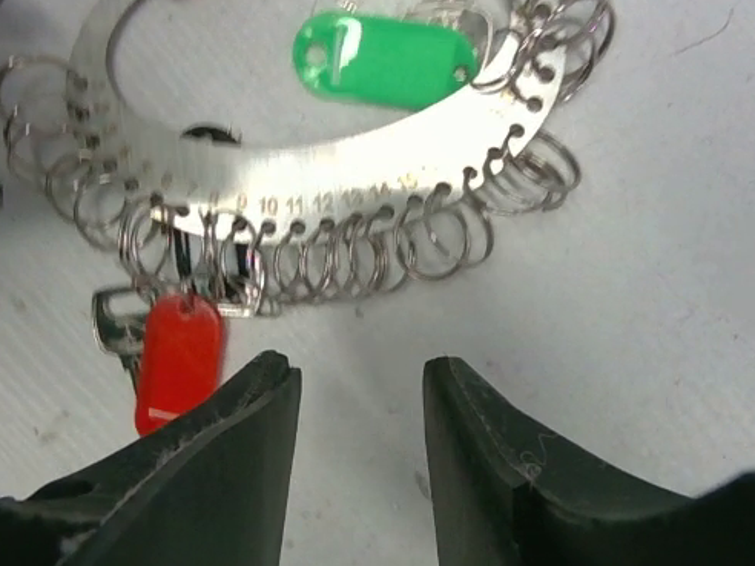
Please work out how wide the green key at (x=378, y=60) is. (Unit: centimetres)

roughly 2.2 centimetres

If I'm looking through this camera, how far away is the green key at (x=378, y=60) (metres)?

0.176 metres from the camera.

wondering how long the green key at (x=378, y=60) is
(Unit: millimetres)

Approximately 49 millimetres.

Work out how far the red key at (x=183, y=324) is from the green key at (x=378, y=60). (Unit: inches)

3.6 inches or so.

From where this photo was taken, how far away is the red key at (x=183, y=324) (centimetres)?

It's about 19.1 centimetres away.

